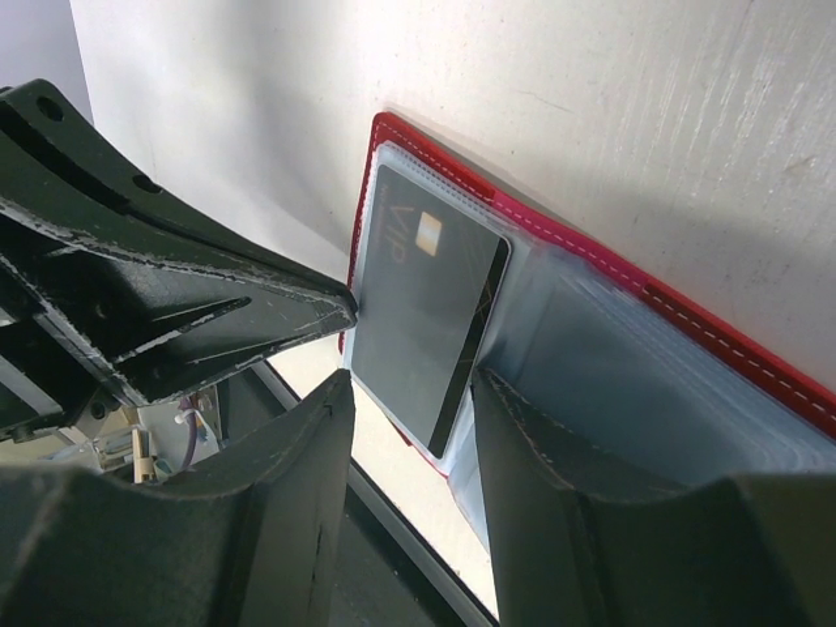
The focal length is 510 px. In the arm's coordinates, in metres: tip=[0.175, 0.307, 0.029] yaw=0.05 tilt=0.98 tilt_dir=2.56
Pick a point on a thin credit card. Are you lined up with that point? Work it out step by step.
Thin credit card: at (434, 264)
Spot straight below the gripper: (458, 363)
Offset right in the picture ≈ -0.012 m
Offset up in the picture ≈ 0.030 m
Picture right, in the arm's axes = (cos(yaw), sin(yaw)) = (cos(0.05), sin(0.05)) = (0.999, 0.050)
Picture up, in the arm's axes = (-sin(yaw), cos(yaw)) = (-0.050, 0.999)
Move = offset right · picture right + offset up · picture up = -0.012 · (0.999, 0.050) + 0.030 · (-0.050, 0.999) = (-0.013, 0.029) m
Target = tip + move = (0.175, 0.307) + (-0.013, 0.029) = (0.162, 0.336) m
Distance to move = √((-0.013)² + 0.029²) = 0.032 m
Lined up (within 0.02 m)? 0.032 ≥ 0.02, so no
